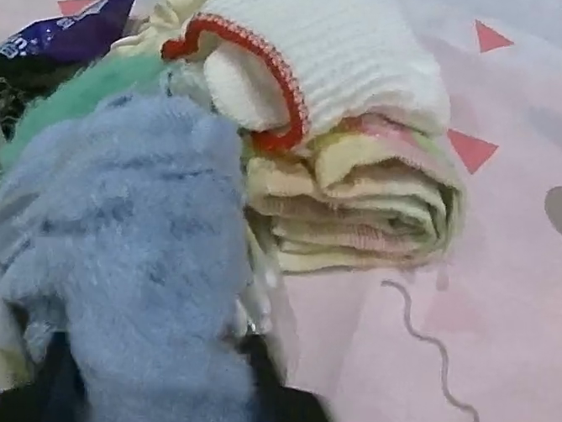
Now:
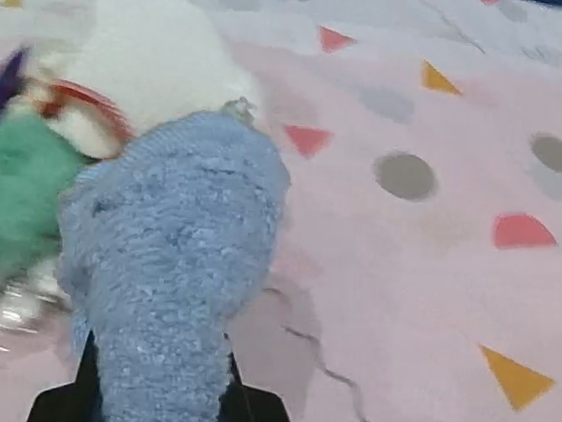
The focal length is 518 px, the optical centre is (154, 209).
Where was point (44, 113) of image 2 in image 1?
[166, 55]
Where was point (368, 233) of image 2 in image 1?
[536, 280]
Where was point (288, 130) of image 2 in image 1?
[451, 136]
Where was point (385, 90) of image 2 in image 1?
[546, 107]
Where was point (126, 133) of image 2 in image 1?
[290, 100]
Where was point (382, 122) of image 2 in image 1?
[547, 144]
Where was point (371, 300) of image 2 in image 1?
[536, 368]
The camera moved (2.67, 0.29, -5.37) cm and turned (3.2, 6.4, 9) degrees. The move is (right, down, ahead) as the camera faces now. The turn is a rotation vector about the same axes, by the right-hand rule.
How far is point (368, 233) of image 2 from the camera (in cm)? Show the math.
In image 1: (536, 280)
Lens distortion: too large to triangulate
Estimated depth ≈ 20.8 cm
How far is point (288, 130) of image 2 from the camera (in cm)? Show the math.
In image 1: (451, 136)
Lens distortion: too large to triangulate
Estimated depth ≈ 25.7 cm
